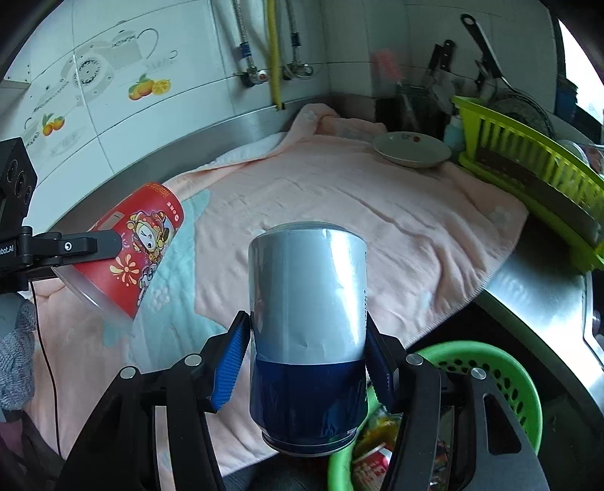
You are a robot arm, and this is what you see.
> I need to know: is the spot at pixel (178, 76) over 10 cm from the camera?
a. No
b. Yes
b
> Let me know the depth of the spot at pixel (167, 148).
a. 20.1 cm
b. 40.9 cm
b
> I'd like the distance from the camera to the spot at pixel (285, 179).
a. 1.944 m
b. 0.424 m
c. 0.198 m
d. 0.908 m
b
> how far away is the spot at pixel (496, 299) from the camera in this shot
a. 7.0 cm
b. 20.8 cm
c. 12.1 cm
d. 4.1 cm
b
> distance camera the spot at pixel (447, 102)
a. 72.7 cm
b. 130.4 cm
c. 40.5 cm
c
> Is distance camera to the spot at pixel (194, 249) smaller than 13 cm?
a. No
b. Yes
a
